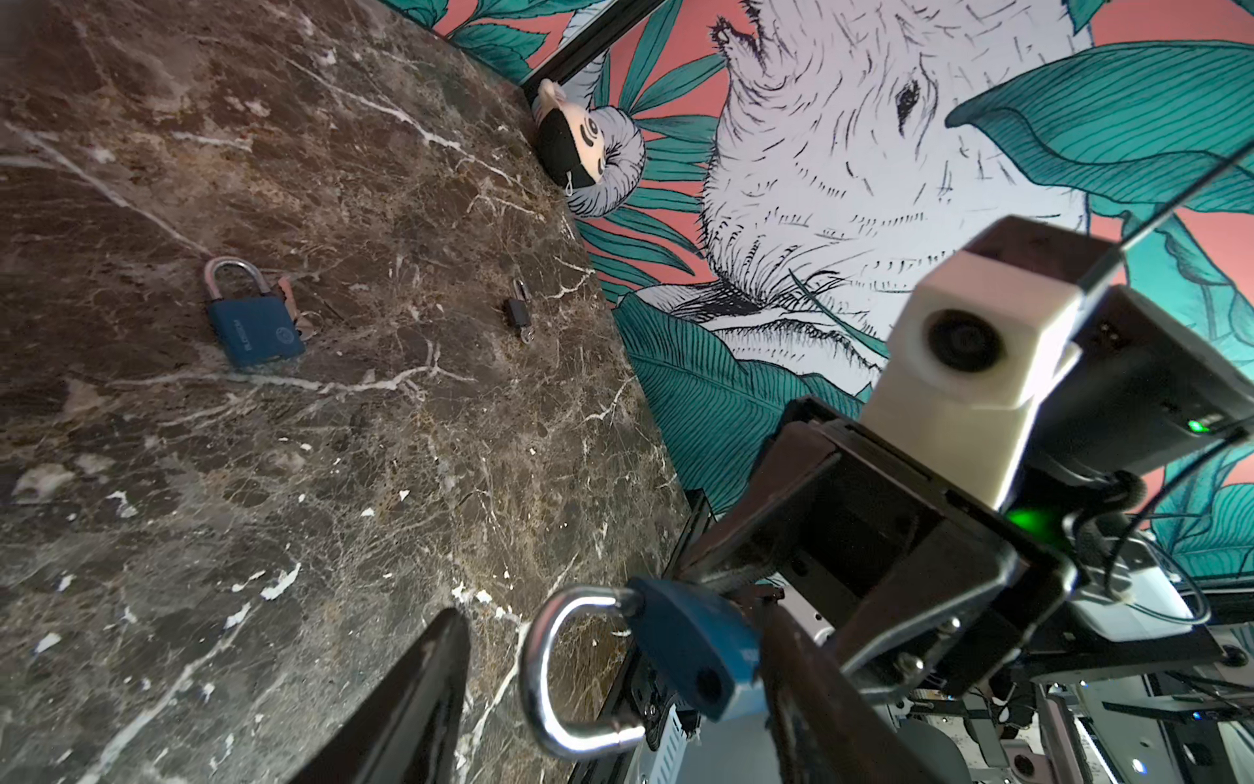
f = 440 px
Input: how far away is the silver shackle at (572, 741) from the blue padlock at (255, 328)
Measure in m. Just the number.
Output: 0.277
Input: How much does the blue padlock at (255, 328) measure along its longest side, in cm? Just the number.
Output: 6.6
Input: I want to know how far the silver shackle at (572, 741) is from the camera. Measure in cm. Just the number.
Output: 8.9
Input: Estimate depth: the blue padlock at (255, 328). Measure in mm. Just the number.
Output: 255
